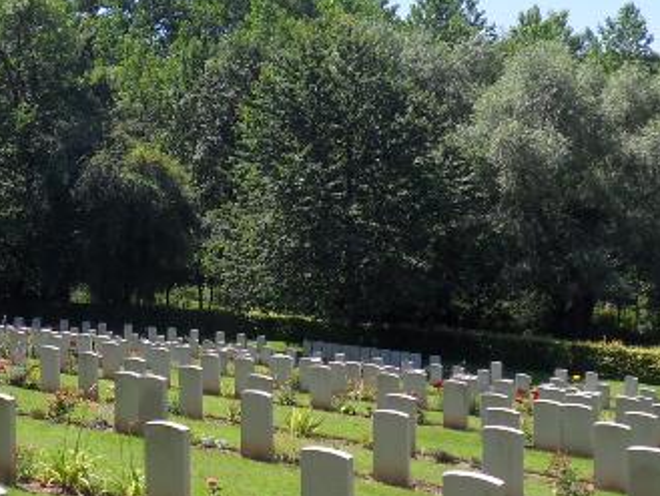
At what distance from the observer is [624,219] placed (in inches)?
1327

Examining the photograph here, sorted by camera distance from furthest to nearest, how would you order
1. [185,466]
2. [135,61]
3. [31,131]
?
[135,61] → [31,131] → [185,466]

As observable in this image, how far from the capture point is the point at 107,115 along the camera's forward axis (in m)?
38.8

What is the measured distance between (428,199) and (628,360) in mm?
6820

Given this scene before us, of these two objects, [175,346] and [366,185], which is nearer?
[175,346]

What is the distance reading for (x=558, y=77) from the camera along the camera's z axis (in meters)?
34.7

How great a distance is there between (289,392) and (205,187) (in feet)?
84.0

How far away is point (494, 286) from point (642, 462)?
23584 mm

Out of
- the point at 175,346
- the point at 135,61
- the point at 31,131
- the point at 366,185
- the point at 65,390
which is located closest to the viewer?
the point at 65,390

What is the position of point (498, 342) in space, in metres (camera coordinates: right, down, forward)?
(4.74, 2.67, 30.76)

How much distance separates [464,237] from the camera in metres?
32.7

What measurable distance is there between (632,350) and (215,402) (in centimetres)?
1491

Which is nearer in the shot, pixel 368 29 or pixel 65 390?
pixel 65 390

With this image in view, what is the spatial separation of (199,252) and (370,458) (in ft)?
79.9

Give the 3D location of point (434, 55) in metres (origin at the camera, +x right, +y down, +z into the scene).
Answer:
(3.77, -7.11, 38.42)

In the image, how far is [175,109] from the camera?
148 ft

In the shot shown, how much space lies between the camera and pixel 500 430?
11.6 meters

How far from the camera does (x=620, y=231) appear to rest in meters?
33.8

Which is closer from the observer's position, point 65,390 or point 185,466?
point 185,466

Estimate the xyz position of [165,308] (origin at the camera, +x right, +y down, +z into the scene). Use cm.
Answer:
(-566, 207, 3515)

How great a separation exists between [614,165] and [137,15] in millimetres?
43957

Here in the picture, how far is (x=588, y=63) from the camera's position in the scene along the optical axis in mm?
37480

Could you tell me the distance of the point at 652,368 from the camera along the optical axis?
28473 mm
